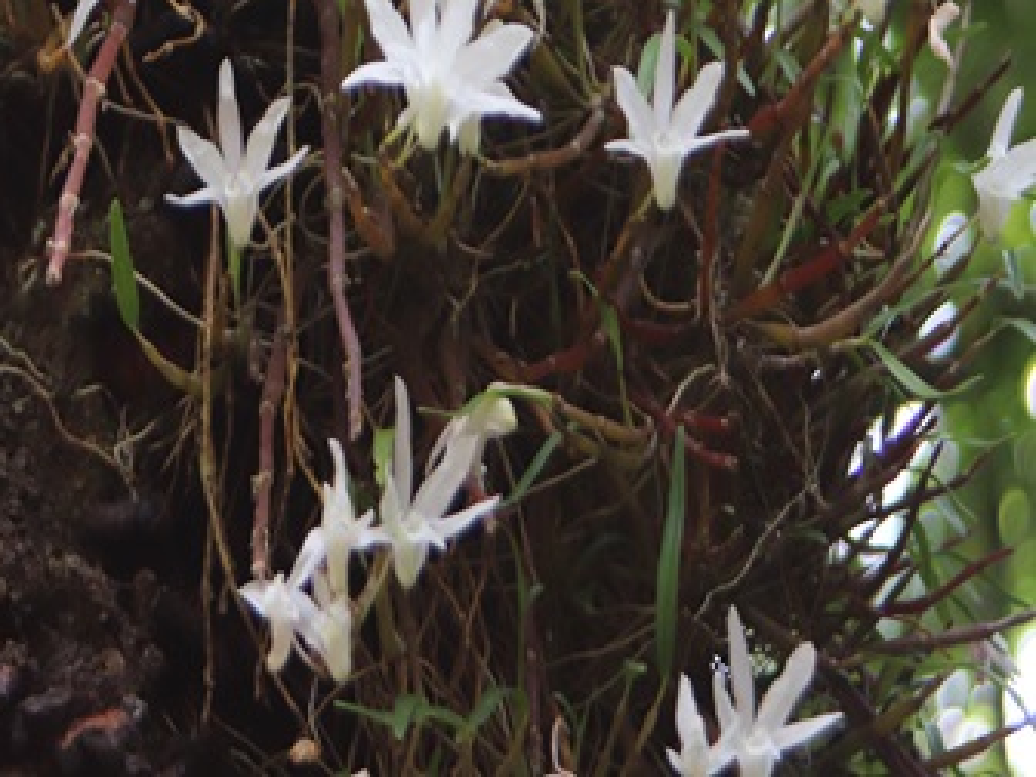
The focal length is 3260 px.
Question: What's the span of the orchid flower cluster located at [393, 534] along its longest direction? I need it in inches.
Answer: 2.6 inches

Question: What's the span of the slender green leaf located at [670, 559] along its longest direction? I need it in inches.
Answer: 1.9 inches

Question: Where along the depth axis is the slender green leaf located at [670, 559], counting from the camera? I need it in inches.
Answer: 24.5 inches

